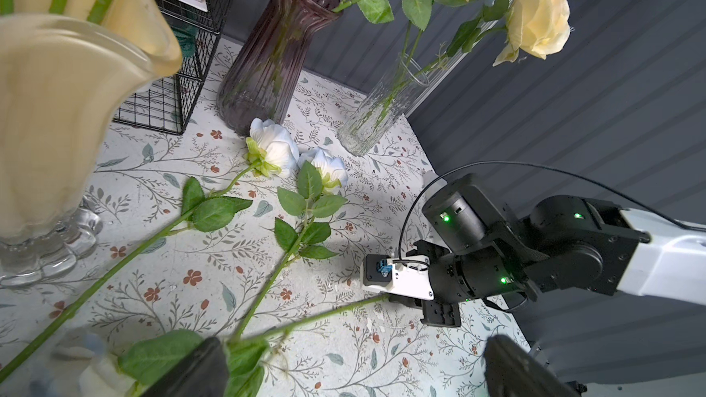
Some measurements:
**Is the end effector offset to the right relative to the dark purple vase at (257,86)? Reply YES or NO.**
YES

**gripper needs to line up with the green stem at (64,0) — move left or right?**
left

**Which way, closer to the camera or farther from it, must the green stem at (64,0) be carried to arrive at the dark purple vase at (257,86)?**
farther

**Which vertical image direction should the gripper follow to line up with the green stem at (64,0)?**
up

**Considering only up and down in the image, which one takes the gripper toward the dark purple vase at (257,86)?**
up

